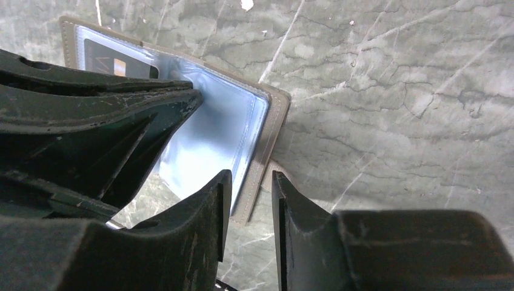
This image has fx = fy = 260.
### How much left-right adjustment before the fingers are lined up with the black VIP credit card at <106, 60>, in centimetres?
That's 10.1 cm left.

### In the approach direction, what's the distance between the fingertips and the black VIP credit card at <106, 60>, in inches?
Close to 3.0 in.

